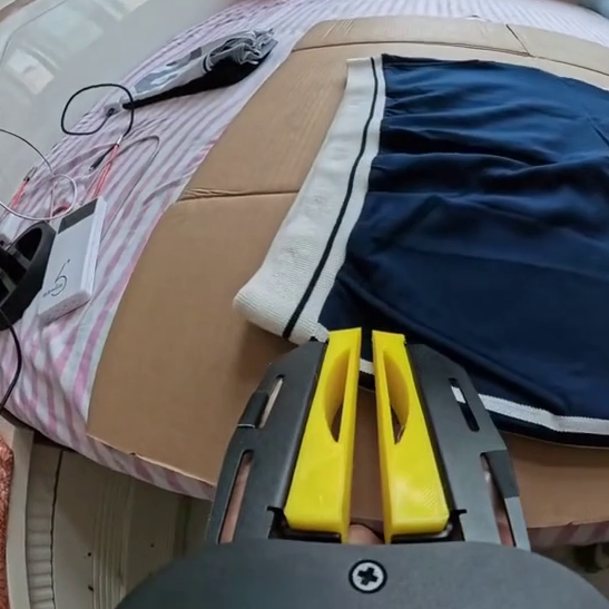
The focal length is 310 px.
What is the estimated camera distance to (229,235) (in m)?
0.461

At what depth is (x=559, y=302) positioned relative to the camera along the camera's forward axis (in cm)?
28.0

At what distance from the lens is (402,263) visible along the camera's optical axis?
34.2 centimetres

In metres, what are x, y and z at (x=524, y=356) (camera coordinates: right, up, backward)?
(0.225, -0.051, -0.266)

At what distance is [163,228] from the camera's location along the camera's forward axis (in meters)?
0.521

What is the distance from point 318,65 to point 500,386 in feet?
3.097

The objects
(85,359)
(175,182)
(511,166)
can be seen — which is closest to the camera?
(511,166)

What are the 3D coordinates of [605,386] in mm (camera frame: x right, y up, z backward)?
(315, -82, -223)

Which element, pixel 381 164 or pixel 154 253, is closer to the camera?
pixel 381 164

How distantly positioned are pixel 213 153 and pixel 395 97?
1.269 ft

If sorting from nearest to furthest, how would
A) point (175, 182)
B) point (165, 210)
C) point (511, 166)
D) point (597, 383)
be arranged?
1. point (597, 383)
2. point (511, 166)
3. point (165, 210)
4. point (175, 182)

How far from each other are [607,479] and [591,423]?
0.073m

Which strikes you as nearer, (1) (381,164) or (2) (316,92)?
(1) (381,164)

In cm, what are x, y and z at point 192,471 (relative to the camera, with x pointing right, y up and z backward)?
(-13.1, -18.0, -31.0)

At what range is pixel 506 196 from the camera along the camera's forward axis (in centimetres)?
35.6

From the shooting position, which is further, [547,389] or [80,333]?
[80,333]

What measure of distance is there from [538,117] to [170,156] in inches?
32.41

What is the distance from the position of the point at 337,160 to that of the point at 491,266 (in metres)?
0.276

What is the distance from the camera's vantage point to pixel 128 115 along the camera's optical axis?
94.6 cm

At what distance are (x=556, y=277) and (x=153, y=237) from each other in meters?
0.608

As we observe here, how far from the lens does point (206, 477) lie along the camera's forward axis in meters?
0.302

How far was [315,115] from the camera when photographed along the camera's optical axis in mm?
594

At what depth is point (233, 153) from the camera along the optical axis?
1.931ft
